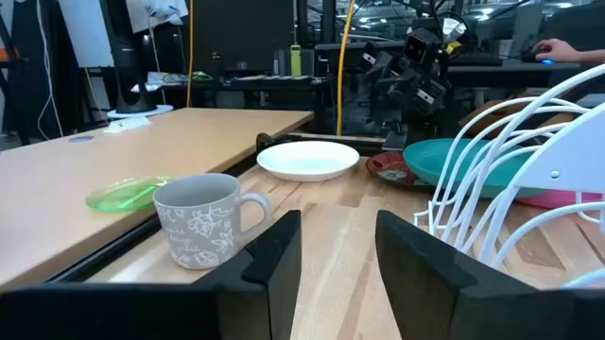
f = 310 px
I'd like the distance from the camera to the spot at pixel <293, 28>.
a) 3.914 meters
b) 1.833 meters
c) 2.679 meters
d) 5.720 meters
c)
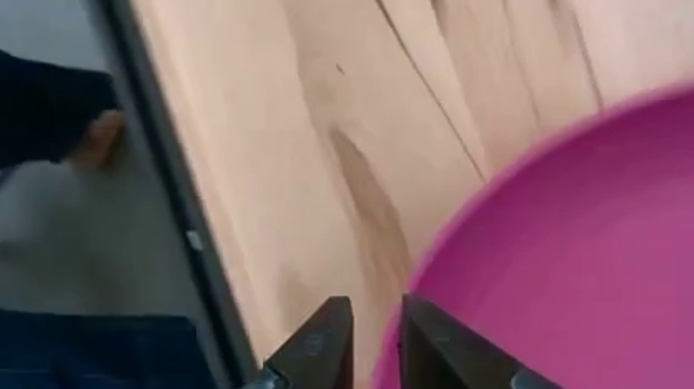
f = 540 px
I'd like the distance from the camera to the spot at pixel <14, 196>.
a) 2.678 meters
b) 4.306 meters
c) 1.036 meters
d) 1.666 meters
c)
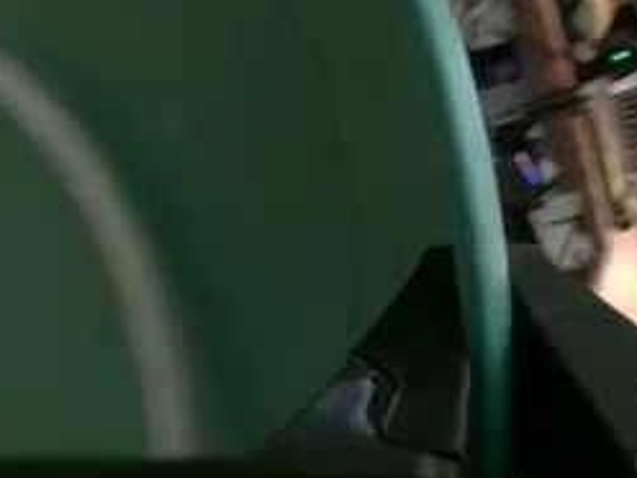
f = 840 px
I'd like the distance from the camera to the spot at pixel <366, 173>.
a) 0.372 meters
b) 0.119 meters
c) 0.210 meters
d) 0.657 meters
b)
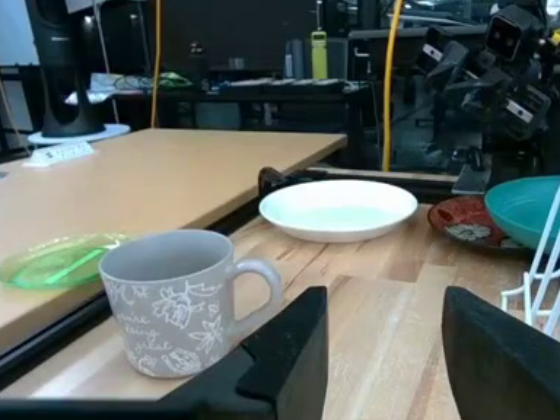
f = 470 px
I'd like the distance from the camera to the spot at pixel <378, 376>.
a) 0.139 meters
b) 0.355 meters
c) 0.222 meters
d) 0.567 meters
b)
